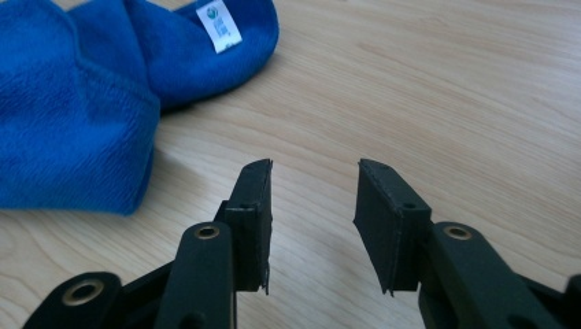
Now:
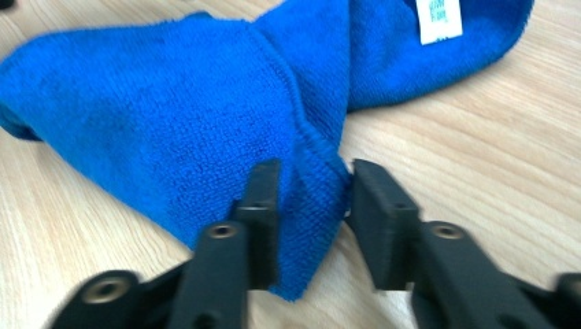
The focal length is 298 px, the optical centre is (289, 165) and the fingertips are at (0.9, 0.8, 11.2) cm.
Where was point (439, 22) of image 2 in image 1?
[224, 36]
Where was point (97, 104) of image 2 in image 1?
out of view
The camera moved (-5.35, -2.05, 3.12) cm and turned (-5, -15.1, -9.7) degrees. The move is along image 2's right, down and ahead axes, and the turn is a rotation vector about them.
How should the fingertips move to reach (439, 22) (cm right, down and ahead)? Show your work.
Match in image 1: (224, 36)
Lens distortion: small
Corrected for the turn = (224, 36) rotated by (5, 15.1, 9.7) degrees = (328, 3)
Parallax in x = 328 - 439 = -111 px
Pixels from centre = 328 - 289 = 39 px
Depth = (focal length * move right - pixels from centre * move ahead) / parallax = (298 * (-5.35) - 39 * 3.12) / (-111) = (-1594.3 - 121.68) / (-111) = -1715.98 / (-111) = 15.5 cm
Right of the camera = (x - centre x) * depth / focal length = (439 - 289) * 15.5 / 298 = 7.8 cm
Down from the camera = (y - centre y) * depth / focal length = (22 - 165) * 15.5 / 298 = -7.4 cm
From the fingertips = (right, down, depth) - fingertips = (7.8, -7.4, 15.5) - (0.9, 0.8, 11.2) = (6.9, -8.2, 4.3) cm
Between the fingers? no
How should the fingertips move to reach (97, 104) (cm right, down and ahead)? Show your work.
Match in image 1: out of view, so can't triangulate
Depth ~ 10.8 cm
Right of the camera = (x - centre x) * depth / focal length = (97 - 289) * 10.8 / 298 = -7.0 cm
Down from the camera = (y - centre y) * depth / focal length = (104 - 165) * 10.8 / 298 = -2.2 cm
From the fingertips = (right, down, depth) - fingertips = (-7.0, -2.2, 10.8) - (0.9, 0.8, 11.2) = (-7.9, -3.0, -0.4) cm
Between the fingers? no
